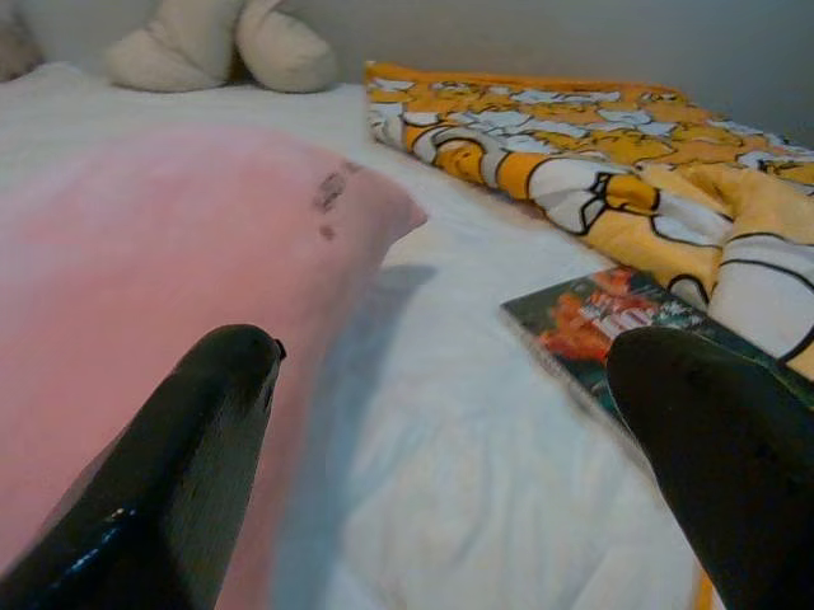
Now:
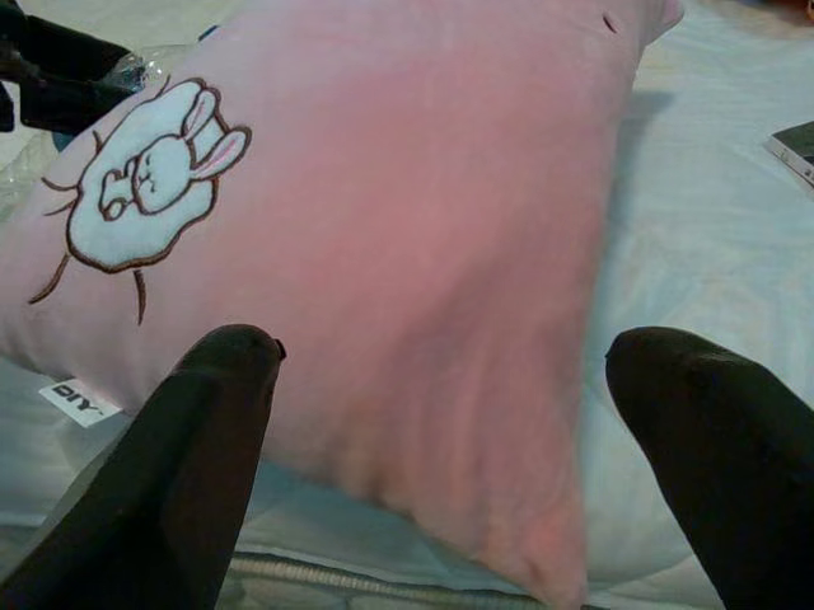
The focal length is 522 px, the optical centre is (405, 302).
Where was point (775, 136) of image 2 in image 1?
[502, 306]
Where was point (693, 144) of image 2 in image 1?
[444, 311]
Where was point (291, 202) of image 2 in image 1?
out of view
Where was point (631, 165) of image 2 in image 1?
[392, 330]
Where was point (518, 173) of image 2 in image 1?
hidden
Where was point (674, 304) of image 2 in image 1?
[406, 455]
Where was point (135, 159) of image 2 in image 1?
out of view
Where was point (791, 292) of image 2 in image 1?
[498, 439]
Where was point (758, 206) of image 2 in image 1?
[484, 365]
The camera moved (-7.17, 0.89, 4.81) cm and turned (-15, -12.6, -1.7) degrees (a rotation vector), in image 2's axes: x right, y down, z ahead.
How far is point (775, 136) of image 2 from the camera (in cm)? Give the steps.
Same point in image 1: (502, 306)
Lens distortion: small
Corrected for the turn = (502, 306) rotated by (15, 12.6, 1.7) degrees = (636, 166)
Shift in x = 636 - 775 = -139 px
Pixels from centre = 636 - 405 = 231 px
Depth = (focal length * move right - pixels from centre * move ahead) / shift = (522 * (-7.17) - 231 * 4.81) / (-139) = (-3742.74 - 1111.11) / (-139) = -4853.85 / (-139) = 34.9 cm
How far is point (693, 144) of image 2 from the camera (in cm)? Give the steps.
Same point in image 1: (444, 311)
Lens distortion: small
Corrected for the turn = (444, 311) rotated by (15, 12.6, 1.7) degrees = (569, 172)
Shift in x = 569 - 693 = -124 px
Pixels from centre = 569 - 405 = 164 px
Depth = (focal length * move right - pixels from centre * move ahead) / shift = (522 * (-7.17) - 164 * 4.81) / (-124) = (-3742.74 - 788.84) / (-124) = -4531.58 / (-124) = 36.5 cm
